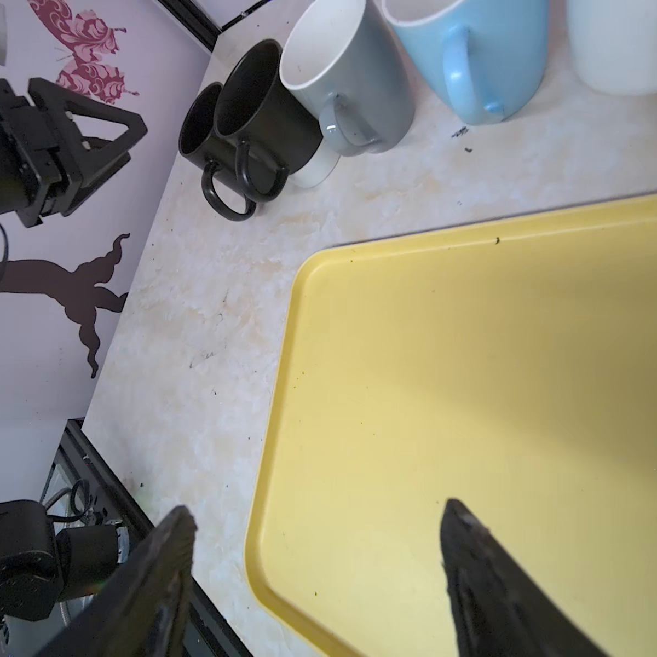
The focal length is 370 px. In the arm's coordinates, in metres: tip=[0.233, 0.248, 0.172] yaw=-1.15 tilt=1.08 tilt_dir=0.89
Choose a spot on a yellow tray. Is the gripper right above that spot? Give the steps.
Yellow tray: at (590, 370)
Where the gripper would land: (502, 514)
Gap right in the picture ~ 0.058 m
Gap up in the picture ~ 0.065 m
Picture right, in the arm's axes = (cos(yaw), sin(yaw)) = (cos(-1.15), sin(-1.15)) = (0.408, -0.913)
Picture up, in the arm's axes = (-sin(yaw), cos(yaw)) = (0.913, 0.408)
Move = gap right * picture right + gap up * picture up = 0.058 * (0.408, -0.913) + 0.065 * (0.913, 0.408) = (0.083, -0.026) m
New position = tip + move = (0.233, 0.248) + (0.083, -0.026) = (0.316, 0.222) m
Length of the move = sqrt(0.083**2 + (-0.026)**2) = 0.087 m
Lined up (within 0.02 m)? 0.087 >= 0.02, so no
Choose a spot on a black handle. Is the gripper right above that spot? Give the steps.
Black handle: at (247, 185)
Where the gripper would land: (502, 514)
Gap right in the picture ~ -0.145 m
Gap up in the picture ~ 0.246 m
Picture right, in the arm's axes = (cos(yaw), sin(yaw)) = (cos(-1.15), sin(-1.15)) = (0.408, -0.913)
Picture up, in the arm's axes = (-sin(yaw), cos(yaw)) = (0.913, 0.408)
Move = gap right * picture right + gap up * picture up = -0.145 * (0.408, -0.913) + 0.246 * (0.913, 0.408) = (0.165, 0.233) m
New position = tip + move = (0.233, 0.248) + (0.165, 0.233) = (0.398, 0.481) m
Length of the move = sqrt(0.165**2 + 0.233**2) = 0.286 m
Lined up (within 0.02 m)? 0.286 >= 0.02, so no
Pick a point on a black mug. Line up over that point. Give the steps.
Black mug: at (207, 149)
Where the gripper would land: (502, 514)
Gap right in the picture ~ -0.183 m
Gap up in the picture ~ 0.294 m
Picture right, in the arm's axes = (cos(yaw), sin(yaw)) = (cos(-1.15), sin(-1.15)) = (0.408, -0.913)
Picture up, in the arm's axes = (-sin(yaw), cos(yaw)) = (0.913, 0.408)
Move = gap right * picture right + gap up * picture up = -0.183 * (0.408, -0.913) + 0.294 * (0.913, 0.408) = (0.194, 0.287) m
New position = tip + move = (0.233, 0.248) + (0.194, 0.287) = (0.427, 0.535) m
Length of the move = sqrt(0.194**2 + 0.287**2) = 0.346 m
Lined up before the move (within 0.02 m)? 0.346 >= 0.02, so no
